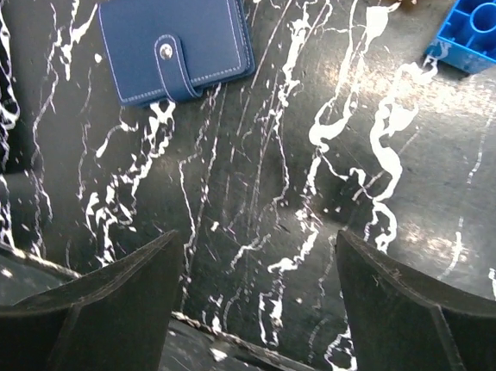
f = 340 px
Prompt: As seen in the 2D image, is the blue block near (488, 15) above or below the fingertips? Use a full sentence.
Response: In the 2D image, the blue block near (488, 15) is above the fingertips.

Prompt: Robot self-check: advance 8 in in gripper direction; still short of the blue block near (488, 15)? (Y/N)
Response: N

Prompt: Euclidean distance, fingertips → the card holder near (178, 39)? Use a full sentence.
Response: The gap between the jaw tips and the card holder near (178, 39) is about 0.155 m.

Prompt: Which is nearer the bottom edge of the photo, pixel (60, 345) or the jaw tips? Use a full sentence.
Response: Pixel (60, 345) is closer to the bottom edge than the jaw tips.

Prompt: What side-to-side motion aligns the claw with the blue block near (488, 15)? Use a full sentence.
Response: I need to move sideways to line up with the blue block near (488, 15), and the move is 0.111 m to the right.

